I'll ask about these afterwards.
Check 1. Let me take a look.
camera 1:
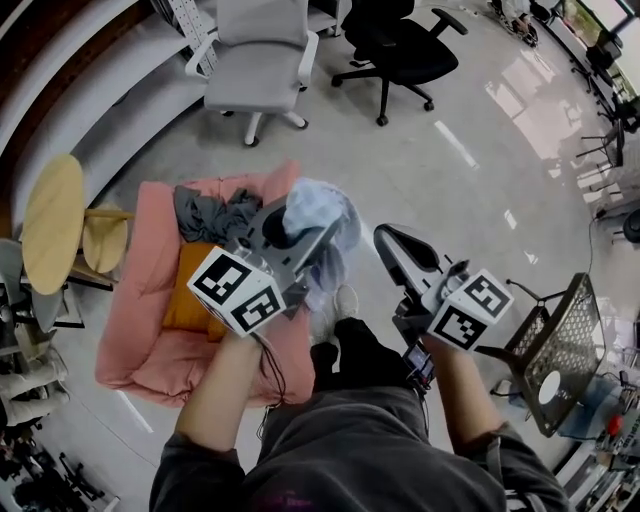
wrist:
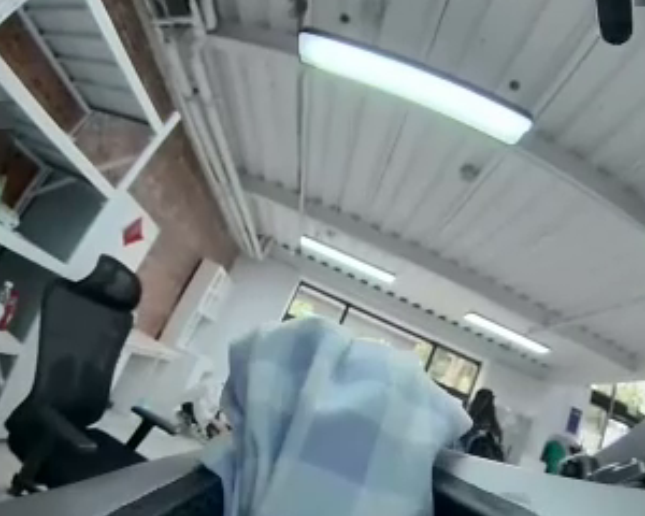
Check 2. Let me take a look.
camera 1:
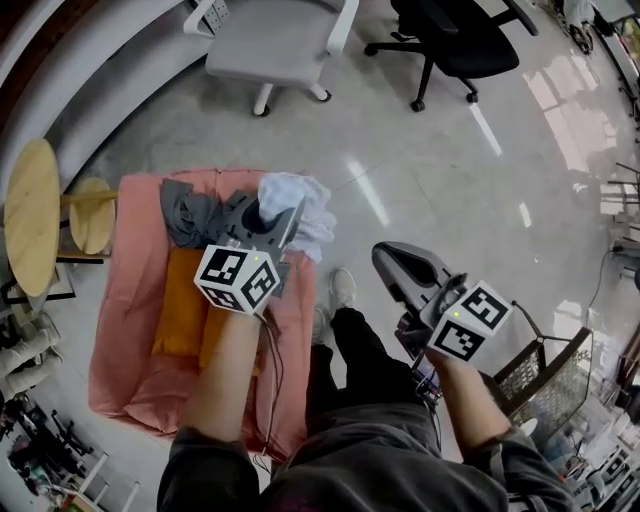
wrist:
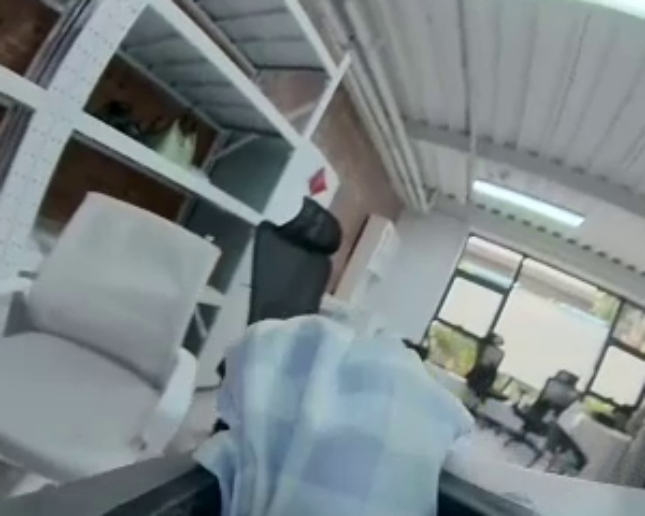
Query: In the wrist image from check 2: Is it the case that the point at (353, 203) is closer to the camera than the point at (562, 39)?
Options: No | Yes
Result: No
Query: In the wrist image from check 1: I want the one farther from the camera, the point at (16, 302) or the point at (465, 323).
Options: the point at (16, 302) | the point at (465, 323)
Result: the point at (465, 323)
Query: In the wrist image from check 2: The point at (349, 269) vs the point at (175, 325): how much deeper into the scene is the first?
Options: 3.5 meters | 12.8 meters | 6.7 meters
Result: 3.5 meters
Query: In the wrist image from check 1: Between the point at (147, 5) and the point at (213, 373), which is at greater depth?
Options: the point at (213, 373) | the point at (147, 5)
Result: the point at (213, 373)
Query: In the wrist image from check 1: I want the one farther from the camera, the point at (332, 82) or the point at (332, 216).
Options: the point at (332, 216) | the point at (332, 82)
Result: the point at (332, 216)
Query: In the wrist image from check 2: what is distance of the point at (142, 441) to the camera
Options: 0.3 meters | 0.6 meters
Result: 0.6 meters
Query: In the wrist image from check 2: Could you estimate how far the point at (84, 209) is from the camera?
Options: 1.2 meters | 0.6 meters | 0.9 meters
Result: 0.9 meters
